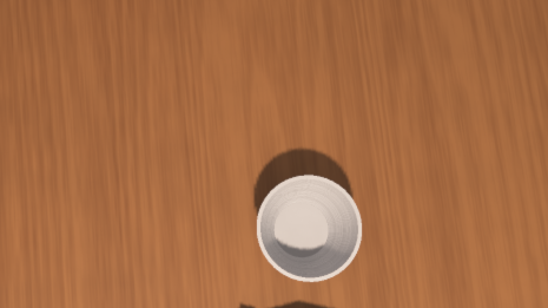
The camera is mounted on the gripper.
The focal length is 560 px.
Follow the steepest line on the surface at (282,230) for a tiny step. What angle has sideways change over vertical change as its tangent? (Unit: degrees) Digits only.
90

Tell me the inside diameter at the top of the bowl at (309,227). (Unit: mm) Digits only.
84

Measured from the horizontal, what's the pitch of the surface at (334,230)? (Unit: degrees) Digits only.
64

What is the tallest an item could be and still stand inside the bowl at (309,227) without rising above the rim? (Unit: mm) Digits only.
42

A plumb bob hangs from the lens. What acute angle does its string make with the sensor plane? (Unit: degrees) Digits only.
78

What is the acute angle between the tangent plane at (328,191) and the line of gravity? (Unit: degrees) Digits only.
20

